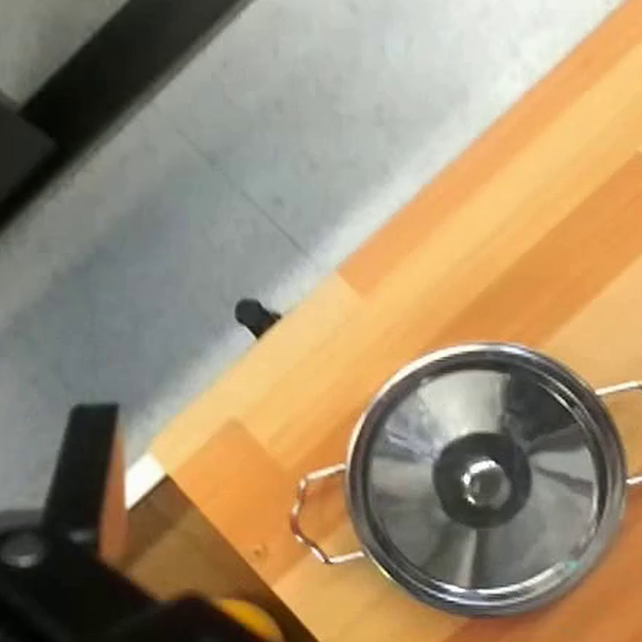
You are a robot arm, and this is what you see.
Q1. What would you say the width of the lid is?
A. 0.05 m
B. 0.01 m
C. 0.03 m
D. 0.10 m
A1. D.

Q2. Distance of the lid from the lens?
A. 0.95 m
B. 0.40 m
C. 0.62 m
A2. B.

